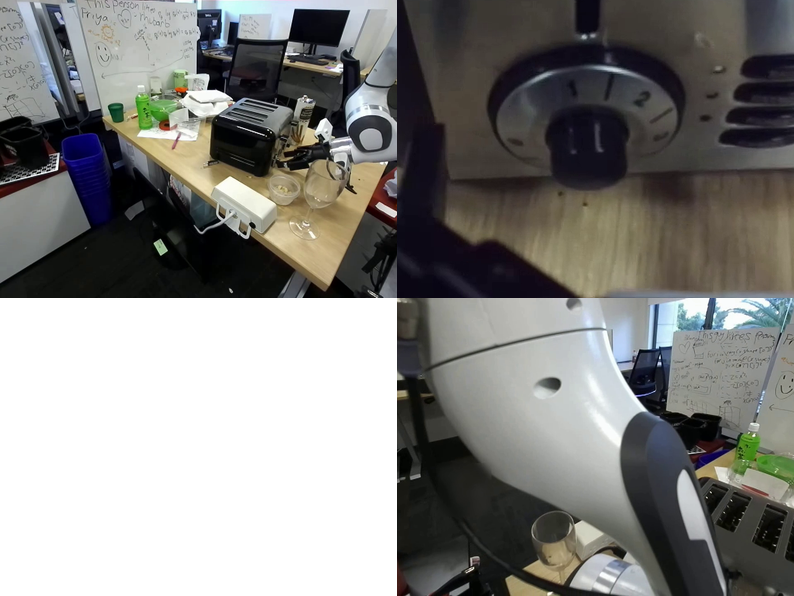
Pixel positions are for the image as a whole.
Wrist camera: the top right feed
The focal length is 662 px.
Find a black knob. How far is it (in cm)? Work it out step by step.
Location: (589, 148)
Opposite edges: (587, 107), (587, 189)
Span in the image = 189 − 107 = 82 px
Actual span ≈ 2.1 cm
Depth = focal length × actual span ÷ span in the image = 662 × 2.1 ÷ 82 = 17.0 cm
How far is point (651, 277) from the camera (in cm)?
19.3
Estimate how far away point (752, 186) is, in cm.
20.9
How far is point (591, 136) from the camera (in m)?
0.160
